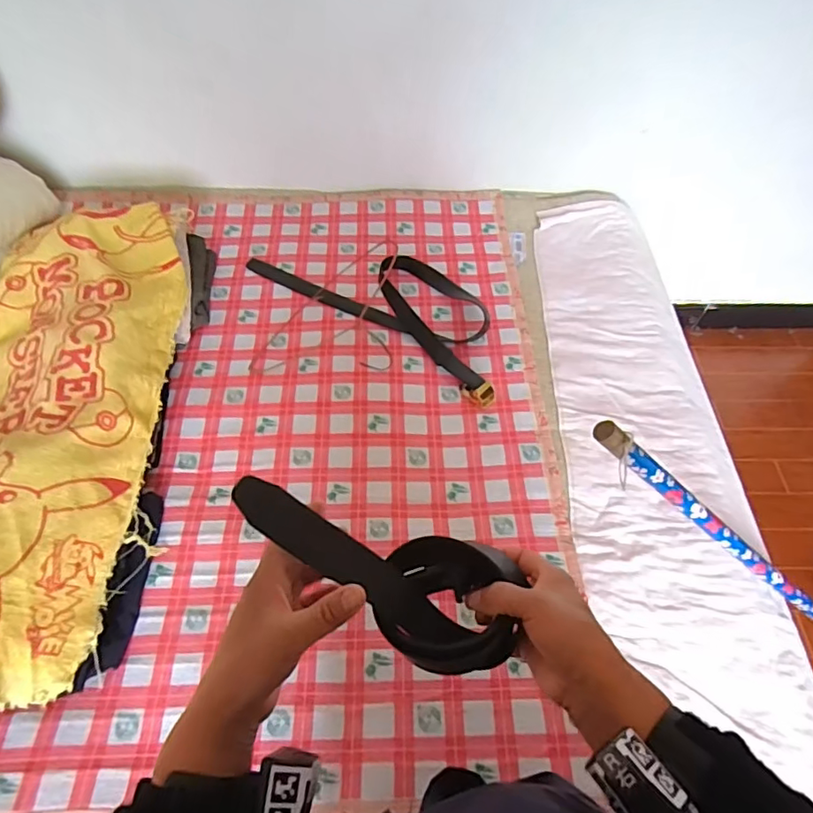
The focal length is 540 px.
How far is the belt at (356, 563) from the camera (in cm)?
38.9
